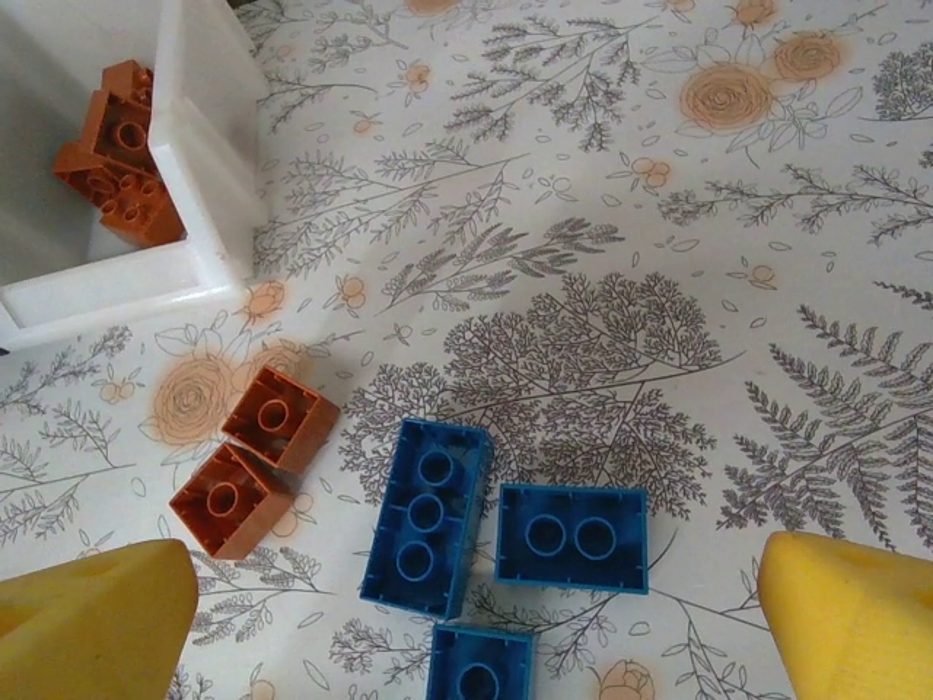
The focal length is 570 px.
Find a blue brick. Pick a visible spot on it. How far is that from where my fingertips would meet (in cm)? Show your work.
Where the fingertips would meet: at (477, 566), depth ≈ 9.3 cm
Blue brick: at (432, 503), depth ≈ 20.3 cm
Ahead = object depth - fingertip depth = 20.3 - 9.3 = 11.0 cm
Right of the fingertips ≈ -1.5 cm
Down from the fingertips ≈ 1.9 cm
Straight-line distance = √(ahead² + right² + down²) = √(11.0² + (-1.5)² + 1.9²) = 11.3 cm
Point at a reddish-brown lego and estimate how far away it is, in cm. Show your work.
Pixel: (283, 422)
Opposite edges: (243, 394), (319, 446)
Size in the image = √((319 - 243)² + (446 - 394)²) = 92 px
True size ≈ 3.7 cm
Depth = focal length · true size / size in the image = 570 · 3.7 / 92 = 22.9 cm
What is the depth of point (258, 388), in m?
0.23
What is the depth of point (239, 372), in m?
0.26
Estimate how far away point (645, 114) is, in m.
0.27
